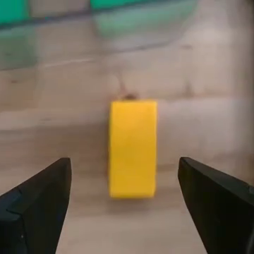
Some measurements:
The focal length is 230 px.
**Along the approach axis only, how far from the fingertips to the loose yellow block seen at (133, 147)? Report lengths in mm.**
34 millimetres

